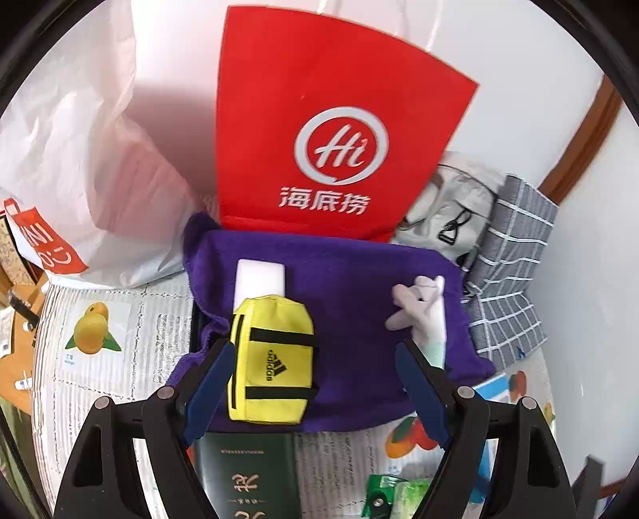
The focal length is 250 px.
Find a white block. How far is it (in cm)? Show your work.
Position in the image: (262, 279)
Endpoints: (234, 285), (285, 288)
Apparent span = √((285 − 234)² + (288 − 285)²) = 51 px
Actual span ≈ 5.1 cm
Depth = focal length × actual span / apparent span = 250 × 5.1 / 51 = 25.0 cm
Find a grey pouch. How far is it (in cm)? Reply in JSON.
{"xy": [451, 208], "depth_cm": 30.4}
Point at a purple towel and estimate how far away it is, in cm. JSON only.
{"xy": [352, 303], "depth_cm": 29.7}
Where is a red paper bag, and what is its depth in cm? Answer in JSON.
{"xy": [335, 132], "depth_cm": 18.3}
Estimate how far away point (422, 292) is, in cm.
28.0
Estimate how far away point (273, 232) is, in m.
0.28
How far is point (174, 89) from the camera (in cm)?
19.5
